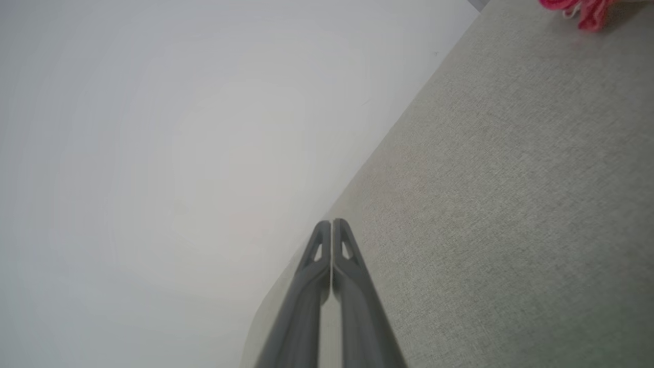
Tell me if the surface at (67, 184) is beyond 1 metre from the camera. no
